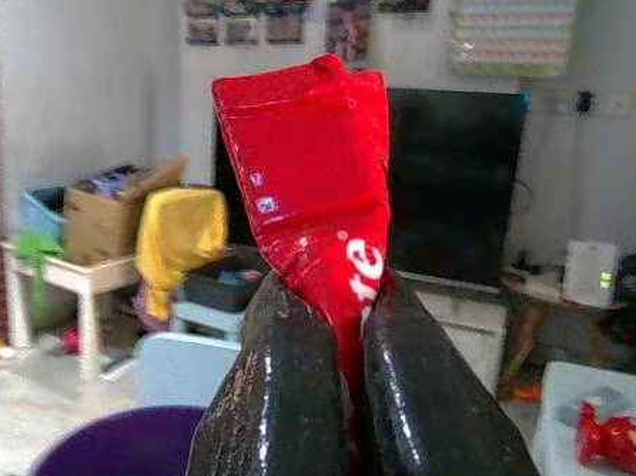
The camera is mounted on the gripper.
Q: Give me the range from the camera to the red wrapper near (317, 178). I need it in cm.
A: Around 9.4 cm.
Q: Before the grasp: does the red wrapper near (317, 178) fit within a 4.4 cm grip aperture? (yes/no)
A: yes
